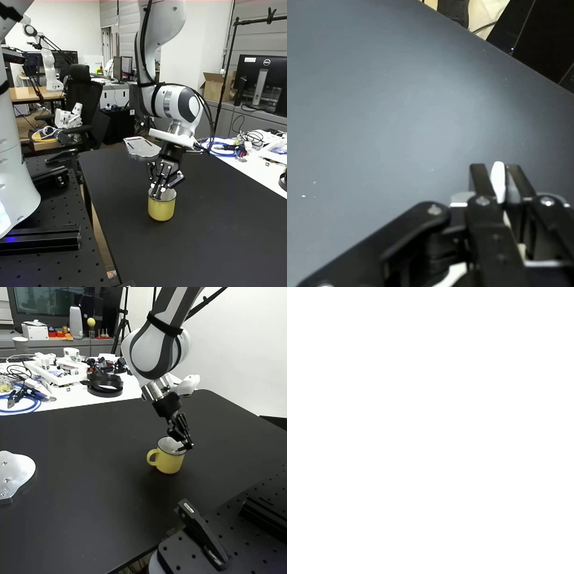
Farther one, point <331, 213> or point <338, 57>?
point <338, 57>

Estimate the depth separation of point <309, 48> relative to point <492, 273>. Answer in cm.
23.4 cm

Between point <379, 60> and point <338, 57>, how far is it? Answer in cm.
3.8 cm

Point <442, 241> vs point <471, 148>, which is nearer the lens?
point <442, 241>

Give the depth of point <379, 60> relative to the camera. Answer in cm.
31.6 cm

